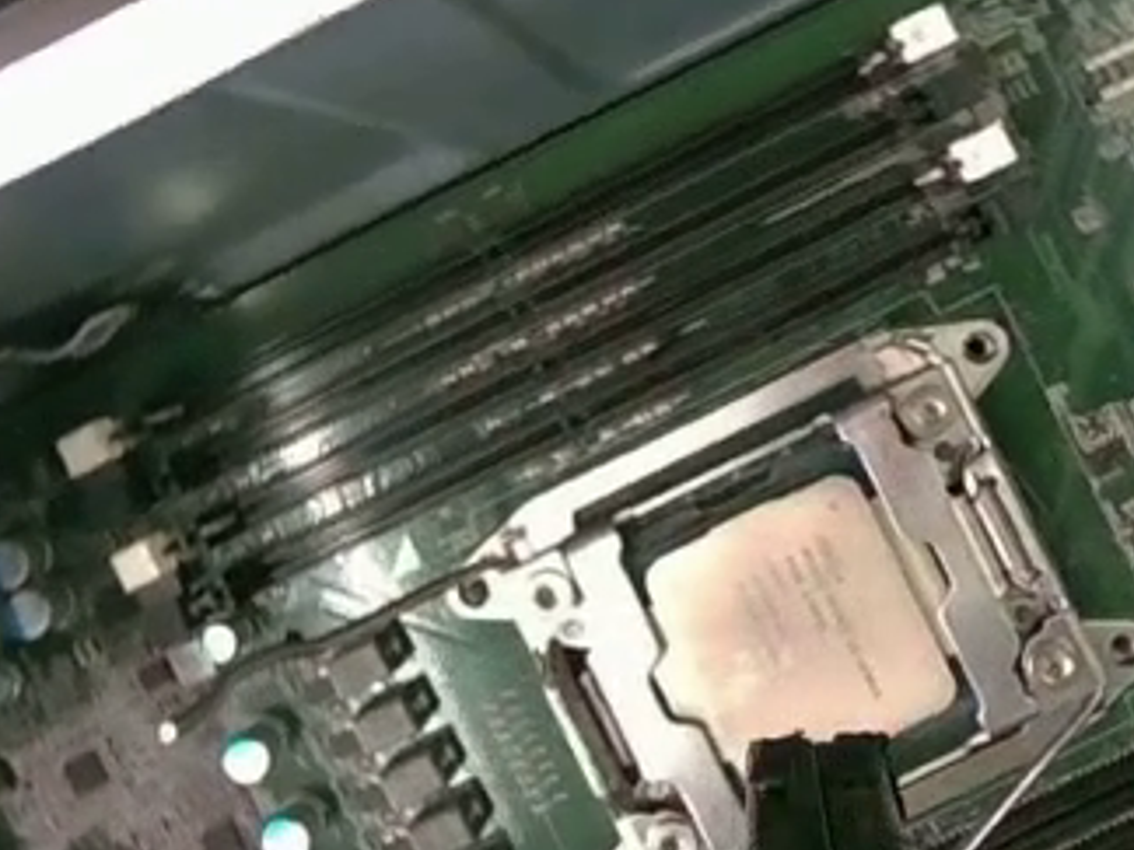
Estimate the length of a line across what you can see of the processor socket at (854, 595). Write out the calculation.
Actual size ≈ 8.3 cm
Edges: (570, 728), (1026, 515)
Size in the image = sqrt((1026 - 570)^2 + (728 - 515)^2) = 503 px
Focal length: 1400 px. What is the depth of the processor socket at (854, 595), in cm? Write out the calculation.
Distance = focal length * actual size / size in the image = 1400 * 8.3 / 503 = 23.1 cm
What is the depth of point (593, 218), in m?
0.232
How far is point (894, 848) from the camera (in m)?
0.123
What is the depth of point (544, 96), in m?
0.202
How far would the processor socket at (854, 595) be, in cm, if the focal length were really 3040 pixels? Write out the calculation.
Distance = focal length * actual size / size in the image = 3040 * 8.3 / 503 = 50.2 cm
